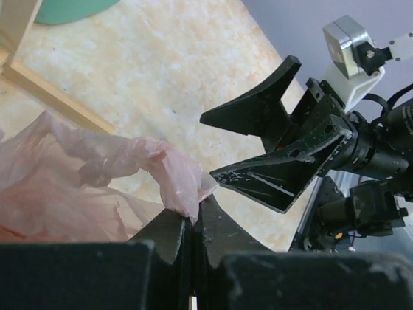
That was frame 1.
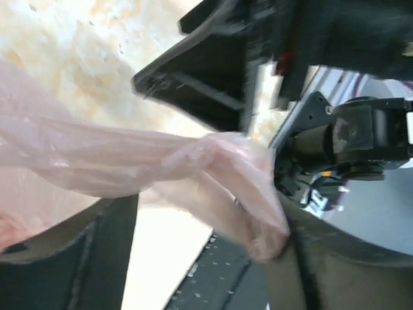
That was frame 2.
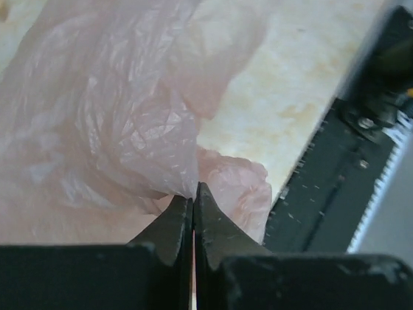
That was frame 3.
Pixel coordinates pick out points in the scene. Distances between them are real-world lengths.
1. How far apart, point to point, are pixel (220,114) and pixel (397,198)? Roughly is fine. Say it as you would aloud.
Twenty-eight centimetres.
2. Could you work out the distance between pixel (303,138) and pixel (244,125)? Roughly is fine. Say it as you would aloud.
Eight centimetres.
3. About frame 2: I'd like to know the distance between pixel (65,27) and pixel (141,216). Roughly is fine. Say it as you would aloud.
Twenty-one centimetres.
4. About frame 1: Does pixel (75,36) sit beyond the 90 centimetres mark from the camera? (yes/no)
No.
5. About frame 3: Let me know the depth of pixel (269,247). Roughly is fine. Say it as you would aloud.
Thirty-seven centimetres.
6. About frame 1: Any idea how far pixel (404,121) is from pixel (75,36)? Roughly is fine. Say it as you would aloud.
Thirty-nine centimetres.
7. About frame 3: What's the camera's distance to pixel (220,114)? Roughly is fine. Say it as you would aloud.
Thirty-six centimetres.
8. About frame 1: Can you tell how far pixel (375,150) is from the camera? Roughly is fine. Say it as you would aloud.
Thirty-two centimetres.
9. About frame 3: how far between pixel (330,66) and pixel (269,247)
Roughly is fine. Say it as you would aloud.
Twenty-four centimetres.
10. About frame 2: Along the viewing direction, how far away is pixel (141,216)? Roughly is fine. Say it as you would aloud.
Thirty-four centimetres.
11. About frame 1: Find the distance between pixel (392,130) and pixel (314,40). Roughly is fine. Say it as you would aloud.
Fifty-one centimetres.
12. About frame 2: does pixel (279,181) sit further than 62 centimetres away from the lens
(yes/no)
No.
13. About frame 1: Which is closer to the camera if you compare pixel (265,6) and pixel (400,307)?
Pixel (400,307).
